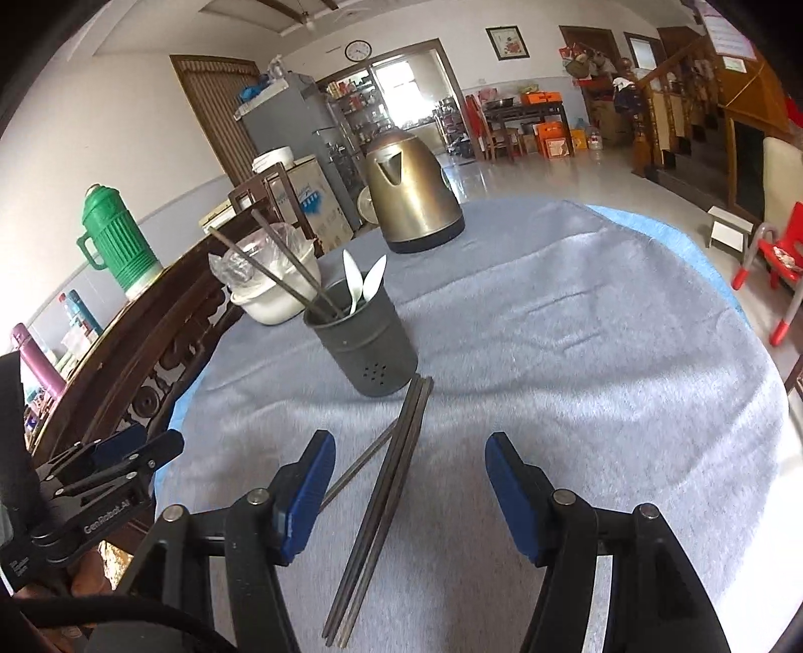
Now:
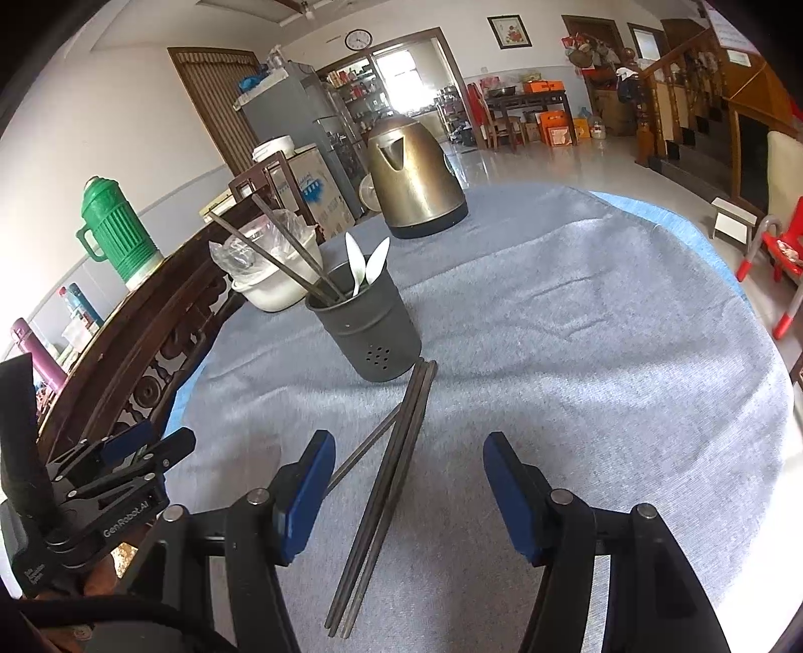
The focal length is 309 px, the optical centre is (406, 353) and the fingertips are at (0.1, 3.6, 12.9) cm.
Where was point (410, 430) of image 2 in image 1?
[407, 444]
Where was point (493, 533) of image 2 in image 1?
[487, 545]
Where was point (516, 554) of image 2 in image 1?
[513, 561]
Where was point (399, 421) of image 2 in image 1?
[396, 435]
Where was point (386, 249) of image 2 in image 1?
[383, 266]
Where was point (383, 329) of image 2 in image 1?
[379, 346]
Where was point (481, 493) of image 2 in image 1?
[476, 506]
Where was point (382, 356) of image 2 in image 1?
[378, 372]
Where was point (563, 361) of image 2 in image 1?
[557, 377]
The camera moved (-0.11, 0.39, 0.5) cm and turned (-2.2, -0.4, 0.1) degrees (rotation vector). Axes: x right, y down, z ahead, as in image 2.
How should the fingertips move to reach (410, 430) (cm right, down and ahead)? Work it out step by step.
Match in image 1: (407, 444)
Lens distortion: small
Without the rotation = (407, 444) rotated by (2.2, 0.4, -0.1) degrees = (409, 431)
Disparity in x = 409 - 410 = -1 px, too small to triangulate
Depth ≈ 25.0 cm
Right of the camera ≈ 0.4 cm
Down from the camera ≈ 6.4 cm
Offset = (right, down, depth) - fingertips = (0.4, 6.4, 25.0) - (0.1, 3.6, 12.9) = (0.3, 2.8, 12.1) cm
Would the fingertips close on that exact spot? no
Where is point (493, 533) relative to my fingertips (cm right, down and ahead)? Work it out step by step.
Match in image 1: (487, 545)
Lens distortion: too large to triangulate
Depth ≈ 17.3 cm
Right of the camera ≈ 5.8 cm
Down from the camera ≈ 11.8 cm
Offset = (right, down, depth) - fingertips = (5.8, 11.8, 17.3) - (0.1, 3.6, 12.9) = (5.7, 8.2, 4.4) cm
Would the fingertips close on that exact spot? no
